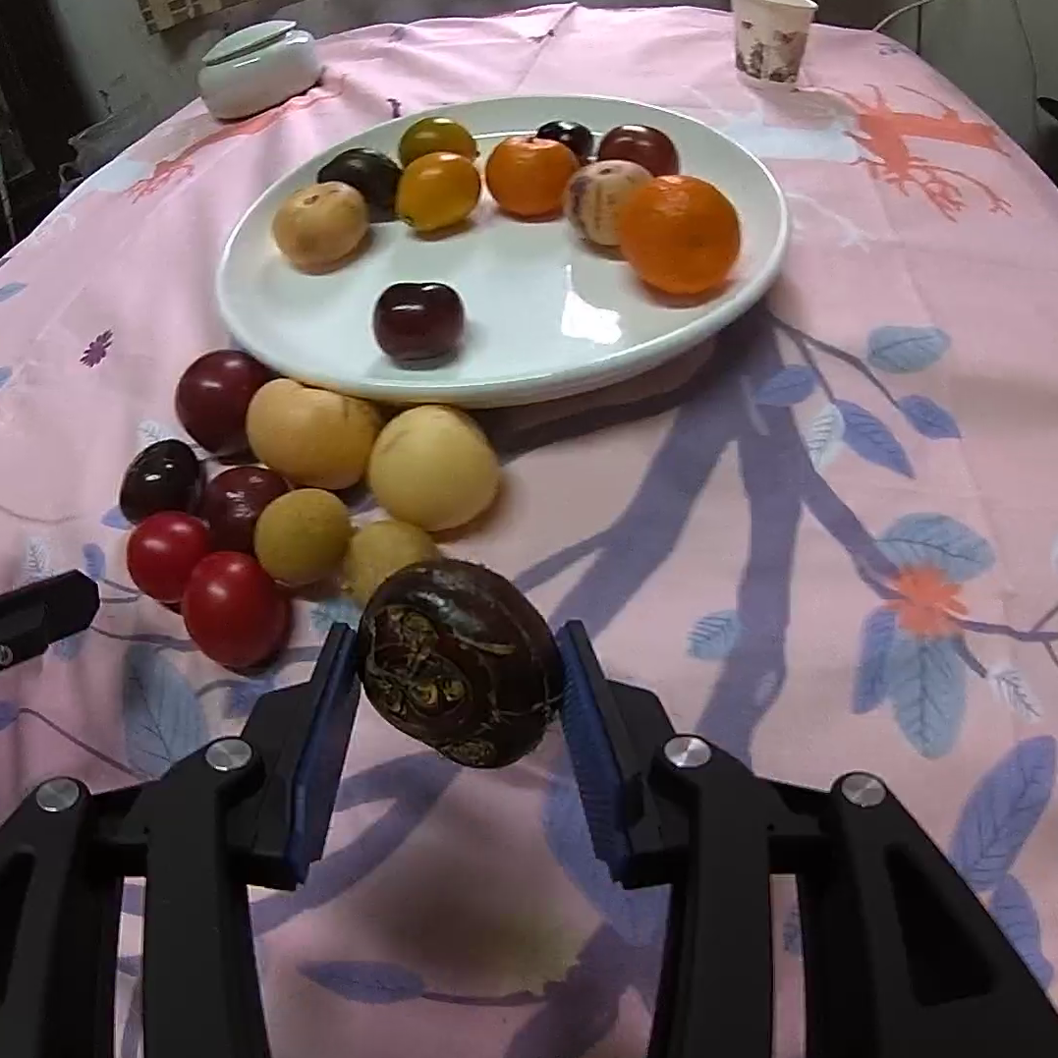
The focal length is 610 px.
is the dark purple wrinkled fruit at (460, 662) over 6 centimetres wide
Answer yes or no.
No.
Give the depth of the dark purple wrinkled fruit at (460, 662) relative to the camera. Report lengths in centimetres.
10.3 centimetres.
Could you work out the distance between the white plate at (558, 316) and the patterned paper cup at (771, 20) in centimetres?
35.3 centimetres.
